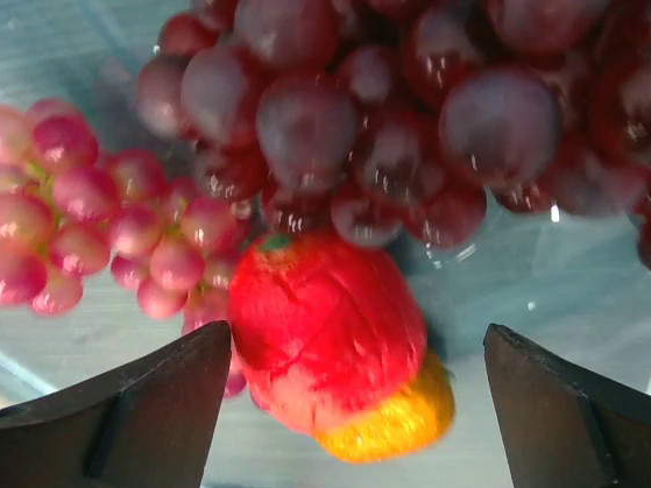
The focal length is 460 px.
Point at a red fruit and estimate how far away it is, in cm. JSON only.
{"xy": [327, 320], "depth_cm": 13.3}
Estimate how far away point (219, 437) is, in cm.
29.5
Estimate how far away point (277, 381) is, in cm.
13.8
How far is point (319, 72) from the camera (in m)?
0.09
